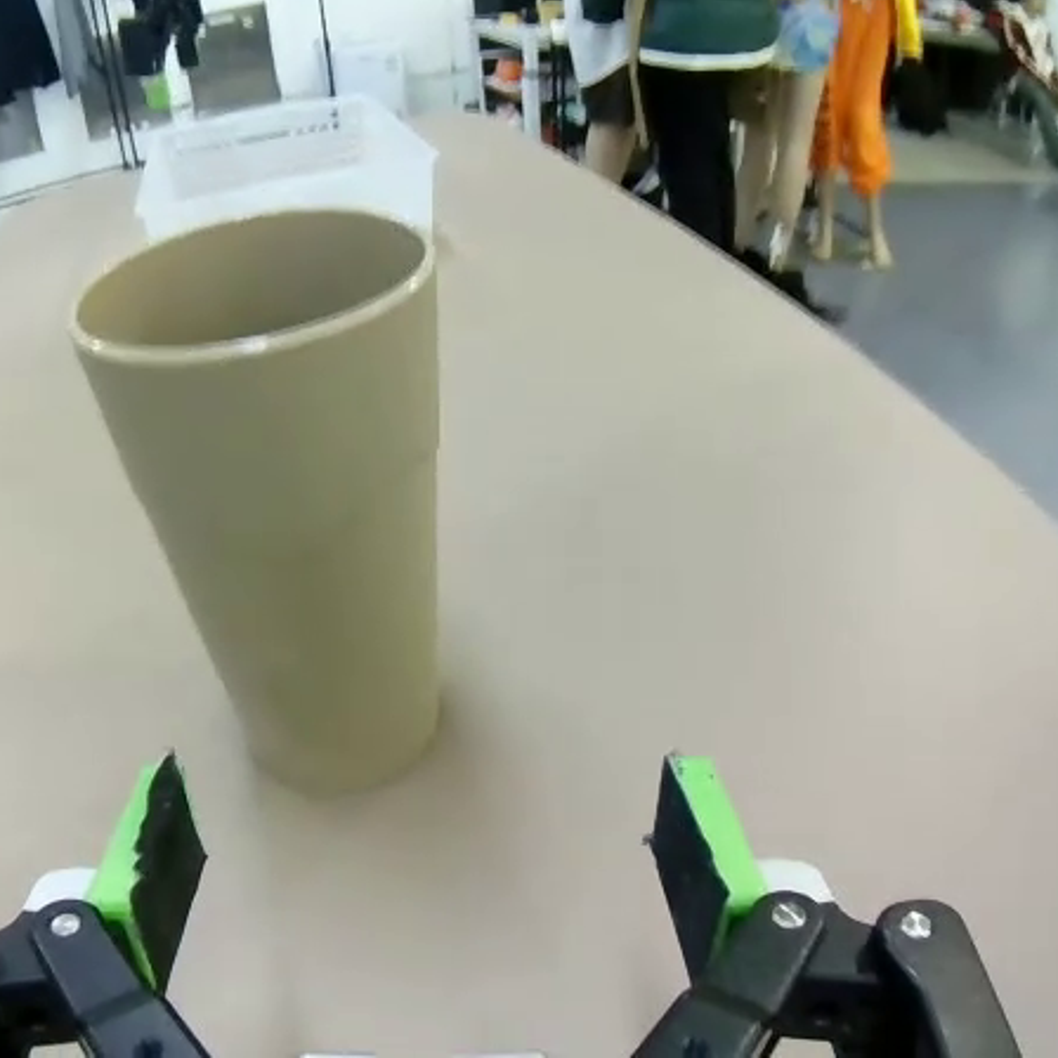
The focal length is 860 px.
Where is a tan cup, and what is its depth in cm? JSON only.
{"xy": [258, 355], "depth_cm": 16.0}
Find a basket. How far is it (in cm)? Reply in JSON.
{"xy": [327, 149], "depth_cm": 75.1}
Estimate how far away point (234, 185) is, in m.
0.741
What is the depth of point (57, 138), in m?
3.409
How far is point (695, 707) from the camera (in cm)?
27.4
